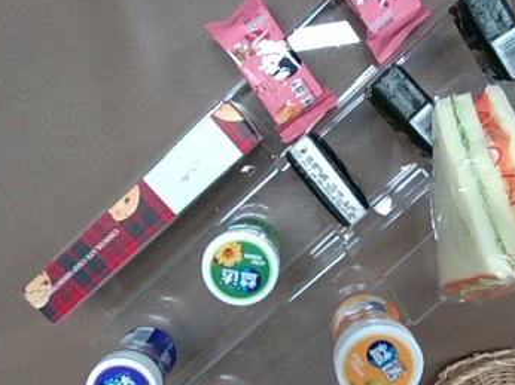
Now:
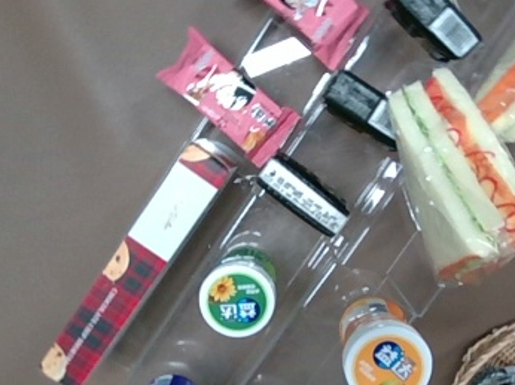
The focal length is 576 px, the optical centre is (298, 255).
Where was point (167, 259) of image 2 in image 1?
[176, 212]
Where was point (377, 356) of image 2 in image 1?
[371, 352]
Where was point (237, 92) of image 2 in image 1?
[282, 63]
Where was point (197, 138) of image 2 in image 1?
[231, 99]
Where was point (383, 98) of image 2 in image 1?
[429, 102]
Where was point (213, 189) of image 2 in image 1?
[238, 153]
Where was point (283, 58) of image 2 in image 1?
[333, 40]
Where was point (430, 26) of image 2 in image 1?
[493, 41]
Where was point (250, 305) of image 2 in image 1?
[252, 275]
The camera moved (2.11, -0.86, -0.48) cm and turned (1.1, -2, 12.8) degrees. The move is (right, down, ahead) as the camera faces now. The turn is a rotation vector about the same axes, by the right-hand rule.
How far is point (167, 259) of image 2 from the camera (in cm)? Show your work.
Same point in image 1: (176, 212)
Lens distortion: small
Corrected for the turn = (176, 212) rotated by (-1.1, 2, -12.8) degrees = (192, 249)
Shift in x = 192 - 167 = 25 px
Pixels from centre = 192 - 298 = -106 px
Depth = (focal length * move right - pixels from centre * move ahead) / shift = (576 * 2.11 - (-106) * (-0.48)) / 25 = (1215.36 - 50.88) / 25 = 1164.48 / 25 = 46.6 cm
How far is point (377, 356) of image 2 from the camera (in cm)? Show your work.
Same point in image 1: (371, 352)
Lens distortion: small
Corrected for the turn = (371, 352) rotated by (-1.1, 2, -12.8) degrees = (413, 343)
Shift in x = 413 - 377 = 36 px
Pixels from centre = 413 - 298 = 115 px
Depth = (focal length * move right - pixels from centre * move ahead) / shift = (576 * 2.11 - 115 * (-0.48)) / 36 = (1215.36 - (-55.2)) / 36 = 1270.56 / 36 = 35.3 cm
